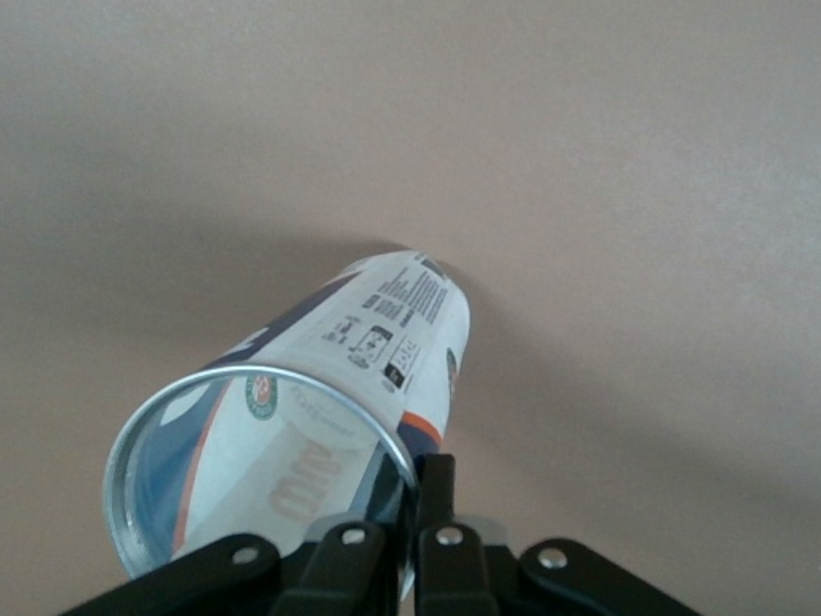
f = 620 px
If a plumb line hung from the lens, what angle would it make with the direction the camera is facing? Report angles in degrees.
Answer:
13 degrees
